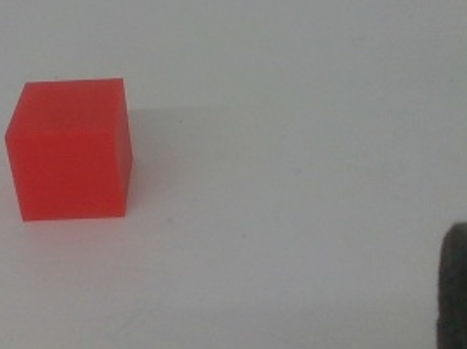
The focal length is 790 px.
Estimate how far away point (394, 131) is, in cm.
43.8
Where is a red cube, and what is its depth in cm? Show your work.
Position in the image: (68, 141)
Endpoints: (65, 82), (71, 217)
Span in the image = sqrt((71 - 65)^2 + (217 - 82)^2) = 135 px
True span ≈ 6.8 cm
Distance from the camera = focal length * true span / span in the image = 790 * 6.8 / 135 = 39.8 cm
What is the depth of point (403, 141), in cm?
42.9
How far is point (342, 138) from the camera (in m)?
0.44
